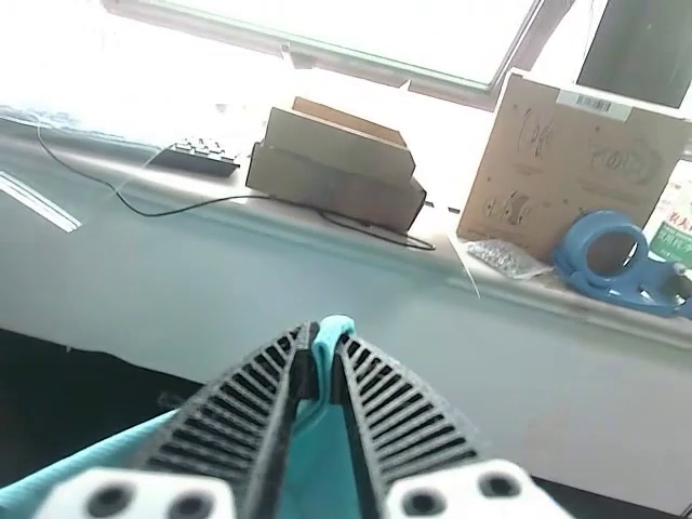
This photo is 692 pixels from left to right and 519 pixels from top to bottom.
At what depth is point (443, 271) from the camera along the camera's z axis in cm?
54.6

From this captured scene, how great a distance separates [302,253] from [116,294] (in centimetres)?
22.8

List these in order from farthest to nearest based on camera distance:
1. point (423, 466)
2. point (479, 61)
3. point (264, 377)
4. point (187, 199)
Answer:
point (479, 61), point (187, 199), point (264, 377), point (423, 466)

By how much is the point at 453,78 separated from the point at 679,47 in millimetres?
276

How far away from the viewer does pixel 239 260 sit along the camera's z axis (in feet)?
1.83

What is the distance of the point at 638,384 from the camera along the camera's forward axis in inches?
22.41

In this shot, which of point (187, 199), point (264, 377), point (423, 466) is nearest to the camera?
point (423, 466)

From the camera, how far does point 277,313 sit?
1.900 feet

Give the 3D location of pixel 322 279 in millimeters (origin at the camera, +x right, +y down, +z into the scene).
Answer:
(-20, 31, 560)

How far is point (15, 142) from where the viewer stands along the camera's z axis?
527 mm

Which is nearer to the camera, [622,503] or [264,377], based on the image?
[264,377]

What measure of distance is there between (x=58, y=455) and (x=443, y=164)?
0.64 m

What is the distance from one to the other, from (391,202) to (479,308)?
0.511 ft

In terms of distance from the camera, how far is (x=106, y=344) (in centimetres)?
60.3

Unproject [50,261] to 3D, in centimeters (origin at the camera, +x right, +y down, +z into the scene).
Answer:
(-33.2, 1.0, 56.5)

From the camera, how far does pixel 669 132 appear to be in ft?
1.73

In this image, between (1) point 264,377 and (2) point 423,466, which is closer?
(2) point 423,466

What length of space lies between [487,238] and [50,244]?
51.0 centimetres

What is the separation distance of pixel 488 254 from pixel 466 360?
12.8 centimetres

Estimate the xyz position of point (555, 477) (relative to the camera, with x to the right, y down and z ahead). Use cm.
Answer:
(27.1, 28.4, 62.3)

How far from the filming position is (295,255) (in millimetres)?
552

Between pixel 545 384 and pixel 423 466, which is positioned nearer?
pixel 423 466

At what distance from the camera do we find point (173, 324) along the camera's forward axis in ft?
1.94
